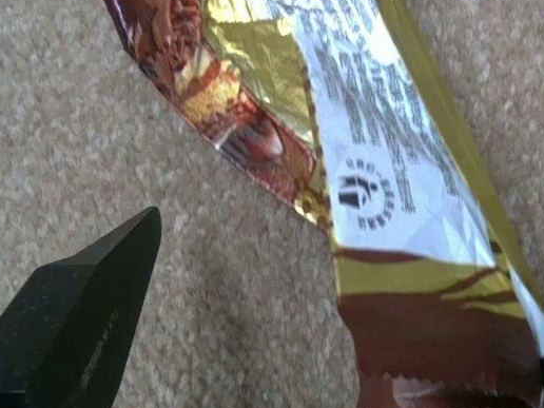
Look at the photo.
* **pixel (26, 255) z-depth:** 0.16 m
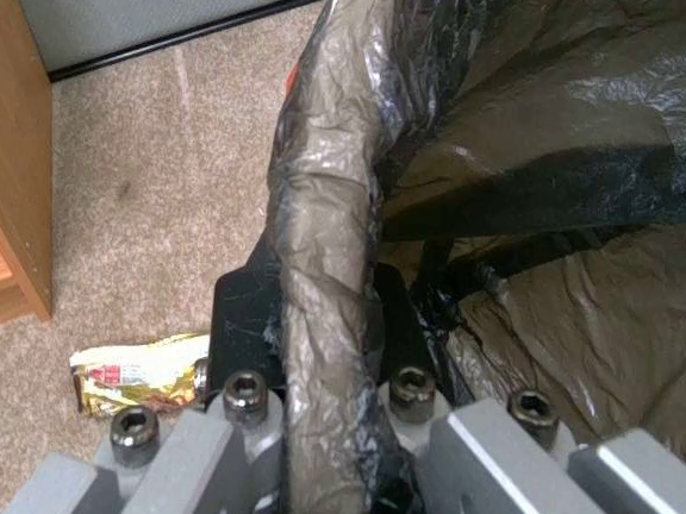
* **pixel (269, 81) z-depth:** 0.81 m
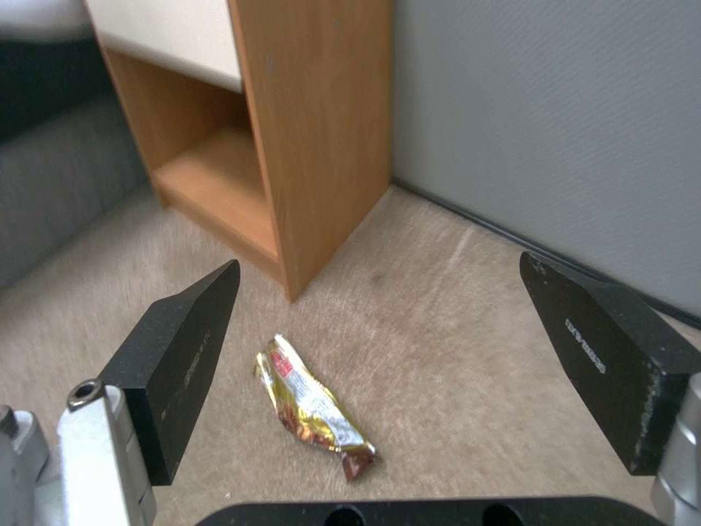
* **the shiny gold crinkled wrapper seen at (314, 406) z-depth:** 0.49 m
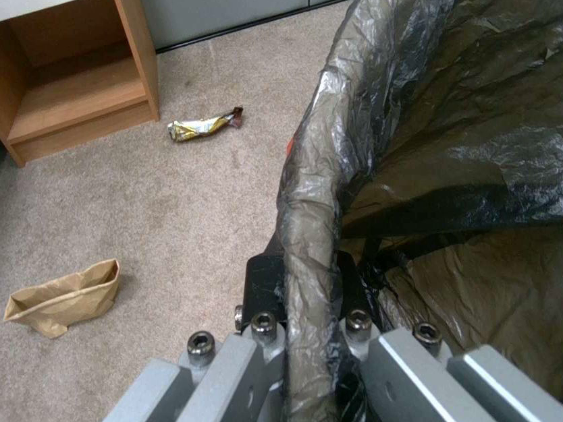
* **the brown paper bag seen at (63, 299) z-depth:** 0.61 m
